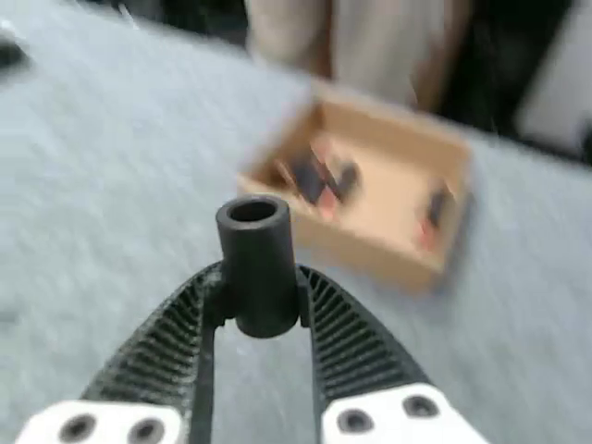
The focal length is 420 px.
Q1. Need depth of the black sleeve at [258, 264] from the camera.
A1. 116 mm

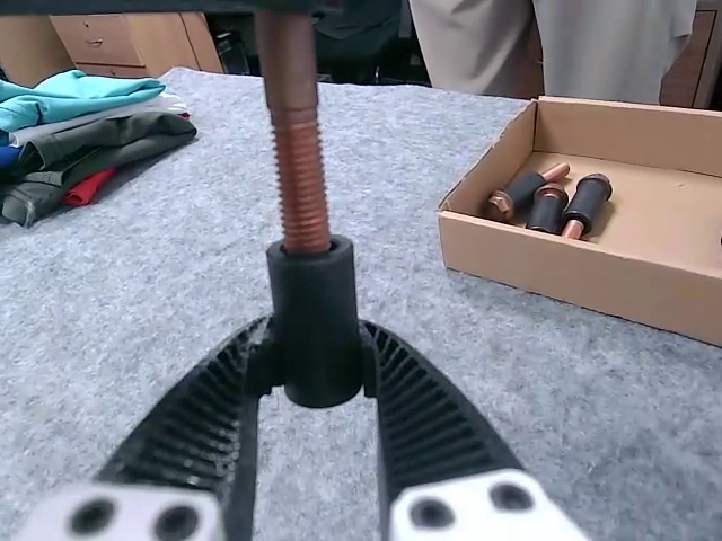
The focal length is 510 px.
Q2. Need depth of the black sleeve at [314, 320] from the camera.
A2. 115 mm

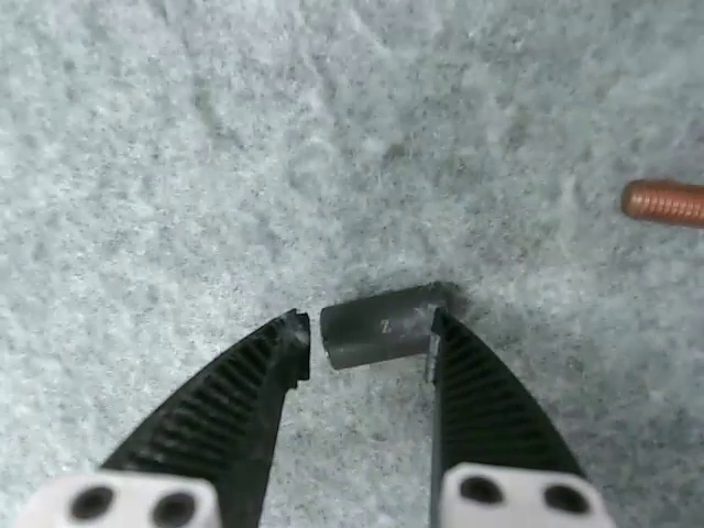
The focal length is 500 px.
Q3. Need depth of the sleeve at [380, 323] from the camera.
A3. 135 mm

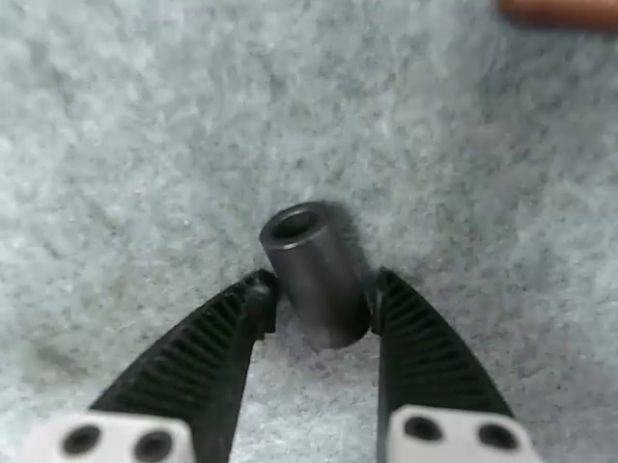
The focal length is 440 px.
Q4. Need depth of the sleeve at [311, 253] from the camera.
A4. 101 mm

